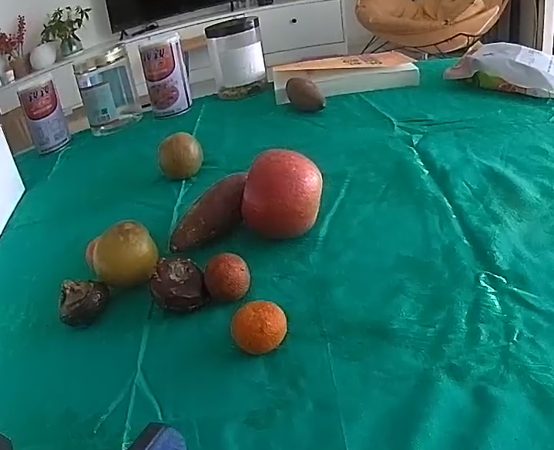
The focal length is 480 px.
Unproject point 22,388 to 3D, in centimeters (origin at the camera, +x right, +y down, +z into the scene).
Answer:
(-18.8, 10.5, 29.0)

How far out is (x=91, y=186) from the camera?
0.552 m

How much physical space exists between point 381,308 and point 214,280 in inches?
4.30

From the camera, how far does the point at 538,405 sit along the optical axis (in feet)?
0.656

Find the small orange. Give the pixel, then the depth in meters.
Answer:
(259, 327), 0.267 meters

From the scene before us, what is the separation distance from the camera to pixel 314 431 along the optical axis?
222 mm

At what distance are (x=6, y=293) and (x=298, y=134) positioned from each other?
0.359 meters

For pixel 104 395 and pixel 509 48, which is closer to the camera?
pixel 104 395

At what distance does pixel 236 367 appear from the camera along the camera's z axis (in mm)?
269

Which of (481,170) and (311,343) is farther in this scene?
(481,170)

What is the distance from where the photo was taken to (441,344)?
0.251m

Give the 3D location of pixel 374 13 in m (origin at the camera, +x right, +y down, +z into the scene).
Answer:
(0.404, -1.003, 2.040)

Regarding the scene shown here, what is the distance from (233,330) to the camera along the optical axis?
27.7cm

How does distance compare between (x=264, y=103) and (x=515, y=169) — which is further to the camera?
(x=264, y=103)

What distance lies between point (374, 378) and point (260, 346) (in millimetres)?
68

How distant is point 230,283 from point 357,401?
116 mm

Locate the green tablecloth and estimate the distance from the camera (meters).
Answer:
(492, 300), 0.270 meters

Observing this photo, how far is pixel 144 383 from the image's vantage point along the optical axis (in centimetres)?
27.3

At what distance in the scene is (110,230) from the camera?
0.345 m
